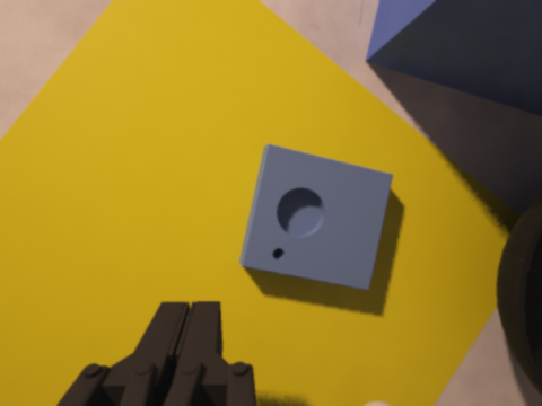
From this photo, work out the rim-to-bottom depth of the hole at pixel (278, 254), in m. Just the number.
0.009
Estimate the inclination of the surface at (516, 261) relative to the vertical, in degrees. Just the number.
17
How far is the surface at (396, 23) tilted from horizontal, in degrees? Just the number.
90
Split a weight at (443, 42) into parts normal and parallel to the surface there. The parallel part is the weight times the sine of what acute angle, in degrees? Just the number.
90
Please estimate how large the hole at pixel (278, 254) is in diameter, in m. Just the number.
0.006
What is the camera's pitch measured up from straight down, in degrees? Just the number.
10
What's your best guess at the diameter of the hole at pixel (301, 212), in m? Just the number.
0.025
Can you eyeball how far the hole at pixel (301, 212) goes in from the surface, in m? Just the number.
0.008
